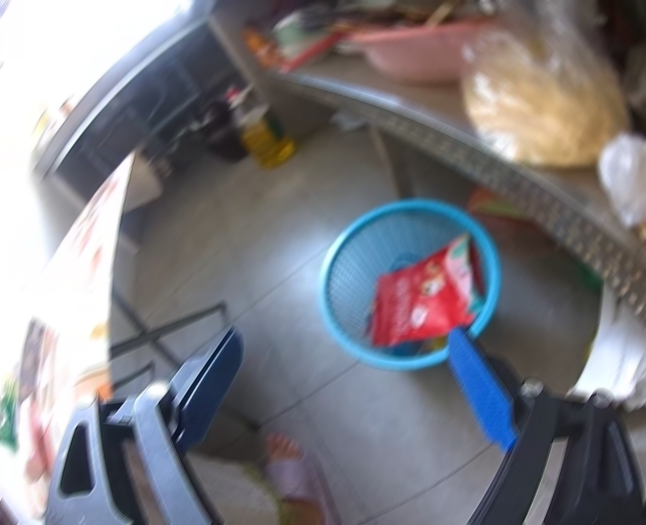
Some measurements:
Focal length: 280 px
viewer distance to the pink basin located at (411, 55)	27.5 centimeters
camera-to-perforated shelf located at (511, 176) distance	21.9 centimeters
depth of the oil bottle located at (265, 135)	96.9 centimeters
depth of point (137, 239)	130.6 centimeters
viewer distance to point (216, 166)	131.5 centimeters
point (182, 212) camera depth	121.2 centimeters
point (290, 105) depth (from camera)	94.4 centimeters
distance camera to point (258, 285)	76.6 centimeters
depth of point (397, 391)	48.1 centimeters
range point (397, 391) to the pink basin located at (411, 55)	55.3 centimeters
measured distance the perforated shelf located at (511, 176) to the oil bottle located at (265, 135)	93.8 centimeters
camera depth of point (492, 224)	49.7 centimeters
